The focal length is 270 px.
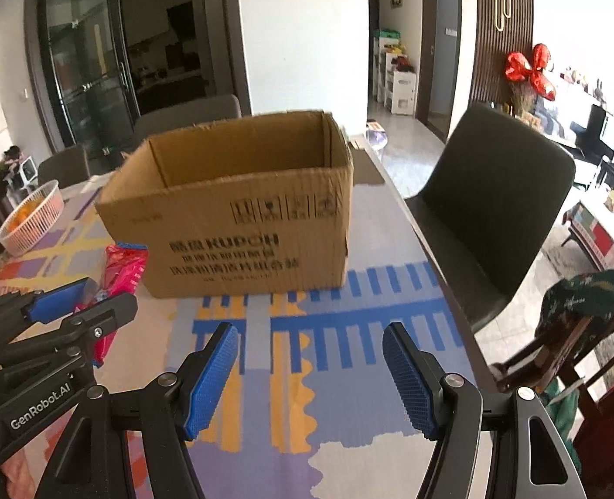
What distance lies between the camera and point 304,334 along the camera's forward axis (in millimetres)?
256

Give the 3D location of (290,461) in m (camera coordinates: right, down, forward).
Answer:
(-0.014, 0.171, 0.168)

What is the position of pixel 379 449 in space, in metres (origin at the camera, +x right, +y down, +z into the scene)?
(0.059, 0.164, 0.170)

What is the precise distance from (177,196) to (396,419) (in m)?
0.256

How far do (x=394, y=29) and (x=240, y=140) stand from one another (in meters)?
4.217

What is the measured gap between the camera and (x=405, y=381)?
78mm

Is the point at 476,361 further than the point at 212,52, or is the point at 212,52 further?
the point at 212,52

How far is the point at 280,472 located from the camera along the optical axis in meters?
0.161

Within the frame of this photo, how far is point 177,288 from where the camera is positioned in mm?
276

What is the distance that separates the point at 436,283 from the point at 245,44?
129.8cm

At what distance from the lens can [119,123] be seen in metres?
1.281

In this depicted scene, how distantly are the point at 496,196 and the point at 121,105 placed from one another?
6.223 ft

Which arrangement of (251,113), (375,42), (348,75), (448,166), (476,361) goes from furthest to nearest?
1. (375,42)
2. (251,113)
3. (348,75)
4. (448,166)
5. (476,361)

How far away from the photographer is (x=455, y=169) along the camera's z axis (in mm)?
621

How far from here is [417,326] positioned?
9.90 inches

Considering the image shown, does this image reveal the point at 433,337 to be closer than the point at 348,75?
Yes

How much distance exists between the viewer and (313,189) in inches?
7.58

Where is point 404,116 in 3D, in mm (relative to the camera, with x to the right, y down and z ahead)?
(1264, -1752, 3057)

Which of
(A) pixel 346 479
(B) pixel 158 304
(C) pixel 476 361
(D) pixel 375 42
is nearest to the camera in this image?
(A) pixel 346 479

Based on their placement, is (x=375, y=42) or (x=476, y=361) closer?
(x=476, y=361)

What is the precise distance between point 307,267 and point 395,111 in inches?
139.40

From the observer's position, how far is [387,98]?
123.38 inches

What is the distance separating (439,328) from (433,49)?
3.543 meters
